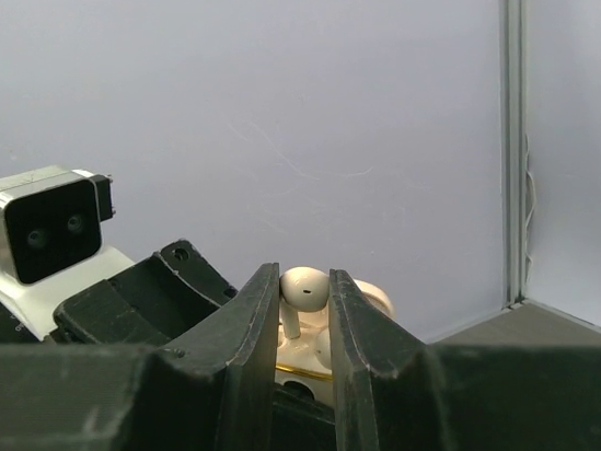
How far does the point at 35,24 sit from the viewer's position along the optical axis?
47.5cm

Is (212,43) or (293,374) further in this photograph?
(212,43)

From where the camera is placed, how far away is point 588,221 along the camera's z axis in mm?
684

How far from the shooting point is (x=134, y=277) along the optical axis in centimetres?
20.0

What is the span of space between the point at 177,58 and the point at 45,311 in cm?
42.9

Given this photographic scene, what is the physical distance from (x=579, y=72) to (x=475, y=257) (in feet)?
1.129

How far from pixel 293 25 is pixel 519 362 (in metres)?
0.614

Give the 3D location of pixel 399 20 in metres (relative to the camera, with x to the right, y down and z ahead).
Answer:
(0.147, -0.305, 0.634)

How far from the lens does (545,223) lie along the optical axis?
0.765m

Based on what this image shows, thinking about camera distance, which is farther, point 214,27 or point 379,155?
point 379,155

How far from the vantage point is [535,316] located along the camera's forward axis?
734 mm

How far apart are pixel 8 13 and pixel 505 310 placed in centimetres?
86.7

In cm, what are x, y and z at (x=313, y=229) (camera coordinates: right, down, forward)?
(2.0, 0.6, 65.4)

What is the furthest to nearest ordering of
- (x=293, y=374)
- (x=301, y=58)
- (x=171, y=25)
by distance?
(x=301, y=58) > (x=171, y=25) > (x=293, y=374)

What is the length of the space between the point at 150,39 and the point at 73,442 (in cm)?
56.8

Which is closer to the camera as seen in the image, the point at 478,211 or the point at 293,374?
the point at 293,374

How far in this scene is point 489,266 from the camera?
2.650 ft

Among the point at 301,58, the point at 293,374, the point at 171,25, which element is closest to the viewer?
the point at 293,374

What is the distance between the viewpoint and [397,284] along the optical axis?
2.411ft

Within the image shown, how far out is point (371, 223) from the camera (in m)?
0.690

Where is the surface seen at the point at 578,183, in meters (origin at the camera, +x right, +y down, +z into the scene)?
(0.455, -0.069, 0.685)

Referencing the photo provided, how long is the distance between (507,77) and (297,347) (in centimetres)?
73.2

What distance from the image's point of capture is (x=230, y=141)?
58.0 cm
